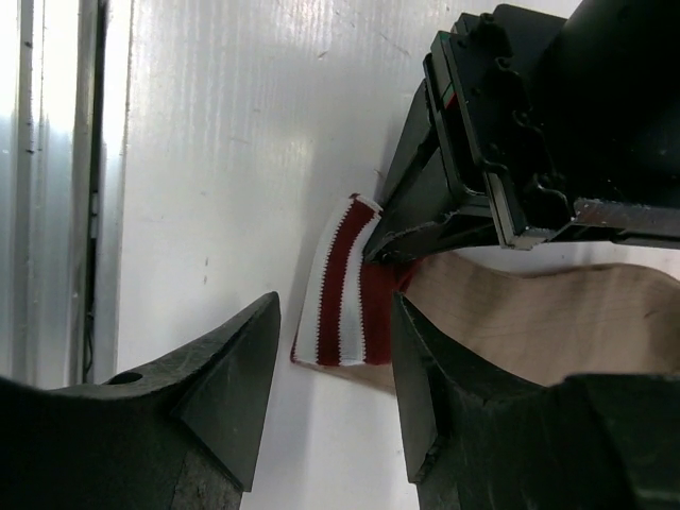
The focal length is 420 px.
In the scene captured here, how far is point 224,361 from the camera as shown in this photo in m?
0.088

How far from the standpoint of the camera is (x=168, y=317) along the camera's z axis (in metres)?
0.176

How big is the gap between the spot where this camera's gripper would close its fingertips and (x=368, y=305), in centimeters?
3.5

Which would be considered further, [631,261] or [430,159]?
[631,261]

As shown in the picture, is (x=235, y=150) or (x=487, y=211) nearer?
(x=487, y=211)

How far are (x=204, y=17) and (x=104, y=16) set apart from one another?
0.119 feet

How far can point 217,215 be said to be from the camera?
178 mm

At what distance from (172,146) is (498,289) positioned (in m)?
0.178

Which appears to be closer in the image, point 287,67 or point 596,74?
point 596,74

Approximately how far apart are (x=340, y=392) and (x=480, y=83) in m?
0.153

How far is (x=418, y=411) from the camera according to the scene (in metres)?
0.090

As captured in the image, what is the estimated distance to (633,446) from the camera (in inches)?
1.21

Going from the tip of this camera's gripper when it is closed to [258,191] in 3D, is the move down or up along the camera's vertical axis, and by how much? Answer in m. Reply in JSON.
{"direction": "up", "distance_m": 0.045}

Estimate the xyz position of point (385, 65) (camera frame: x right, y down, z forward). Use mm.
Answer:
(17, -88, 196)

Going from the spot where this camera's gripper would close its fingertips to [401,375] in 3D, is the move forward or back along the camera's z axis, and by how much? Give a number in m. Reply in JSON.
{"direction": "back", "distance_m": 0.029}

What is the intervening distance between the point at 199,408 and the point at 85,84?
144 mm

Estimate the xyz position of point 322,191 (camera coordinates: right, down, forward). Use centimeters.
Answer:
(-1.2, -2.8, 19.3)

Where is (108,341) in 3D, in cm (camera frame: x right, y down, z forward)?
(-9.8, 3.6, 17.0)

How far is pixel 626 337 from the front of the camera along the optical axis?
270 millimetres

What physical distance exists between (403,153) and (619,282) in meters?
0.190

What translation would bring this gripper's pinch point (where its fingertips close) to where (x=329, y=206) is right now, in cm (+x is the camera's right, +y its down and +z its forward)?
(-0.3, -4.0, 4.6)

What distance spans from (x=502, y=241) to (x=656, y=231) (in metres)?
0.050

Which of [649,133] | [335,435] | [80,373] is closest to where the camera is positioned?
[649,133]

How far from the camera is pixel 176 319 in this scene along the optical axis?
6.99 inches

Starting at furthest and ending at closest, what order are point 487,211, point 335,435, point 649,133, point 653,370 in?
point 653,370
point 335,435
point 487,211
point 649,133

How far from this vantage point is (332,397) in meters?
0.206

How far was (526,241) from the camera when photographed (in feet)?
0.338
